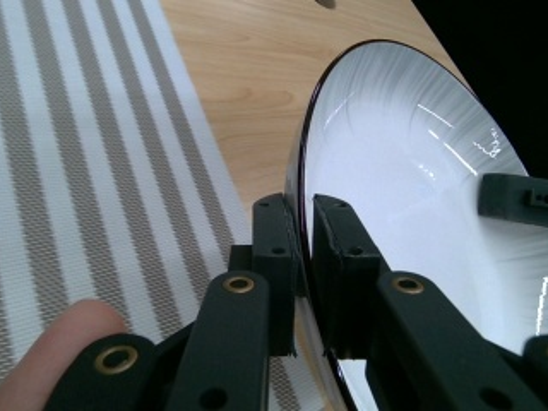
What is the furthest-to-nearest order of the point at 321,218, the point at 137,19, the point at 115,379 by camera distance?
the point at 137,19, the point at 321,218, the point at 115,379

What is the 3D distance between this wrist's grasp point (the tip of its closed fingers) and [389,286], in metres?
0.046

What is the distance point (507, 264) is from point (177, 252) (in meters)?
0.181

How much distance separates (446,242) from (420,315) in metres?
0.150

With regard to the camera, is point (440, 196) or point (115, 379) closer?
point (115, 379)

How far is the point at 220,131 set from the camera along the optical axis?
0.255m

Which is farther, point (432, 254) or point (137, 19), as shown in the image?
point (137, 19)

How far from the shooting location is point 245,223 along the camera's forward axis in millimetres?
230

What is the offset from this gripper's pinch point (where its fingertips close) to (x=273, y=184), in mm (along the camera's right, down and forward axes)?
(-8, -22, 144)

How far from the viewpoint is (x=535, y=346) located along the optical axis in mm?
58

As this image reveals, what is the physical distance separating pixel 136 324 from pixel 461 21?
2.474 ft

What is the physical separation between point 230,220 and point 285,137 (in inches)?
3.73

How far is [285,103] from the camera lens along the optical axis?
0.308 meters

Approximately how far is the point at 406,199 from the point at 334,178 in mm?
49

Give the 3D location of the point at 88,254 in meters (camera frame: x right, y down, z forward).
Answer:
(-0.087, 0.023, 0.173)

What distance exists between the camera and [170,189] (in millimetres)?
212

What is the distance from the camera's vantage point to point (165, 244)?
0.641 feet

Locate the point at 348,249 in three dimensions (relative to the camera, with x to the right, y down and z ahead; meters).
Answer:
(0.016, 0.009, 0.078)

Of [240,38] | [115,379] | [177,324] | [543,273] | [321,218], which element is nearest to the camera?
[115,379]

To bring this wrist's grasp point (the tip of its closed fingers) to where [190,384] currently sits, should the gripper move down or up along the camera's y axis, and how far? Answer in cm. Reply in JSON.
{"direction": "down", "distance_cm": 1.7}

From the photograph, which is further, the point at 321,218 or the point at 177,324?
the point at 177,324

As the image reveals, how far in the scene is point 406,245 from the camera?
0.183m

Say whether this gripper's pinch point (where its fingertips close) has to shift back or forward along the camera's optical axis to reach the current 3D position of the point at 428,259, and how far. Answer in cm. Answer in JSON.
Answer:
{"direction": "forward", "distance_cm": 7.4}

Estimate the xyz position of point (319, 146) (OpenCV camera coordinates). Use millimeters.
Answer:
(20, -26, 165)

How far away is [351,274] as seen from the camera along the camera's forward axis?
0.250 feet

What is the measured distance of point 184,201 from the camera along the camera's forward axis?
0.214 metres

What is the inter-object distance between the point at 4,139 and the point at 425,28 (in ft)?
2.008
